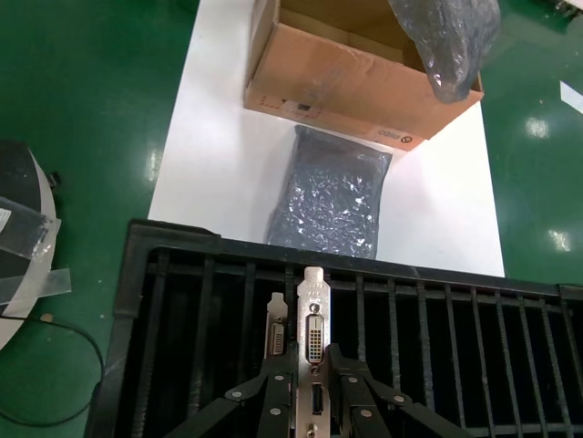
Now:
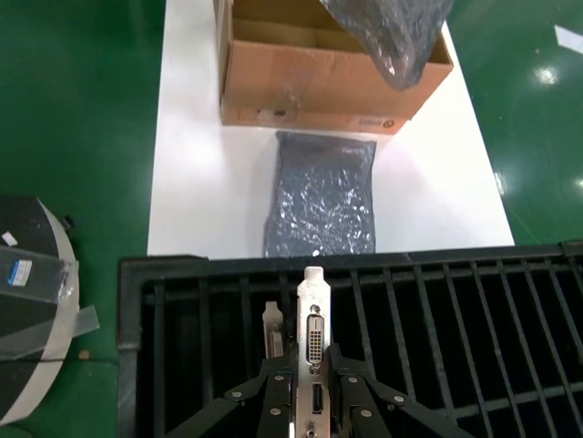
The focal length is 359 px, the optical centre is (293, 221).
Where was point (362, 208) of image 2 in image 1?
[369, 217]
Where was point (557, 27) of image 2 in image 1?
[562, 83]
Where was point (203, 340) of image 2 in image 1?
[201, 320]
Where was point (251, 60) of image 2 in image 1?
[291, 47]
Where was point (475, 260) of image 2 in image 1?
[476, 287]
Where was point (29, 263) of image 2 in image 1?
[8, 212]
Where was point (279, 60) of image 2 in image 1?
[318, 53]
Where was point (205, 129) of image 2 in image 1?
[225, 108]
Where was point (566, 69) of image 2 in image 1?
[562, 124]
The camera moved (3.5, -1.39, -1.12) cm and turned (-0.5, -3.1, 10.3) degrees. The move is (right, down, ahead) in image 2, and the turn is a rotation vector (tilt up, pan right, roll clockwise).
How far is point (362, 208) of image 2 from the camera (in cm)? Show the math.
Same point in image 1: (369, 217)
Lens distortion: small
With the camera's turn undone = (369, 217) rotated by (0.5, 3.1, -10.3) degrees = (387, 198)
Disparity in x = 387 − 362 = 25 px
Pixels from centre = 387 − 293 = 94 px
Depth = (focal length × move right − pixels from centre × move ahead) ÷ disparity = (359 × 3.5 − 94 × (-1.12)) ÷ 25 = (1256.5 − (-105.28)) ÷ 25 = 1361.78 ÷ 25 = 54.5 cm
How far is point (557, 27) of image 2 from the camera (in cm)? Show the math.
Same point in image 1: (562, 83)
Lens distortion: small
With the camera's turn undone = (562, 83) rotated by (0.5, 3.1, -10.3) degrees = (563, 24)
Disparity in x = 563 − 557 = 6 px, too small to triangulate
Depth ≈ 229.2 cm
